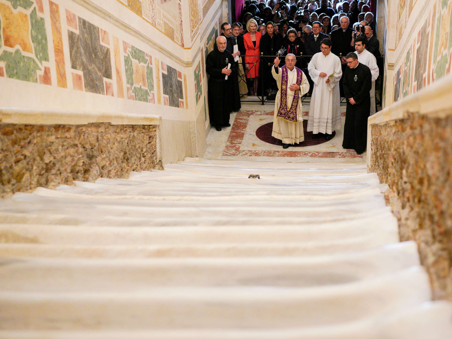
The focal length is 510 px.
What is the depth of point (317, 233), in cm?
343.8
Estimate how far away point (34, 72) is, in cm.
441.6
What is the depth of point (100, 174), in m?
4.55
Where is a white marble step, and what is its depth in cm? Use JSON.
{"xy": [188, 197], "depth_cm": 401.9}
